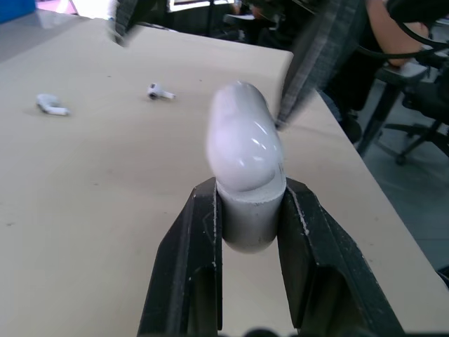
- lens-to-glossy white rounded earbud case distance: 6.9 cm
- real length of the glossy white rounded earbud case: 5.2 cm
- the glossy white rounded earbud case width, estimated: 2.0 cm
